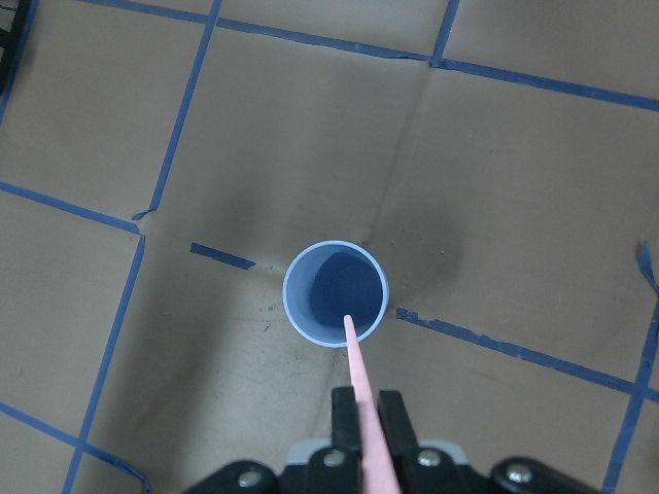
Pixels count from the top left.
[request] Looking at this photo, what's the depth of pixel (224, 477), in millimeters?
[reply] Its depth is about 104 mm.
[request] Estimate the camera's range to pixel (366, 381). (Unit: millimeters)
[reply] Close to 177 mm.
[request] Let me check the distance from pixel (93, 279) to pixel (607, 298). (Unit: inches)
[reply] They're about 20.2 in apart.
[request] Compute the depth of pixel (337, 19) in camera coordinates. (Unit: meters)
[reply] Pixel (337, 19) sits about 0.483 m away.
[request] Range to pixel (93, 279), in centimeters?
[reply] Pixel (93, 279) sits about 52.3 cm away.
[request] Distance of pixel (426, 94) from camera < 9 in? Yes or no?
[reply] no
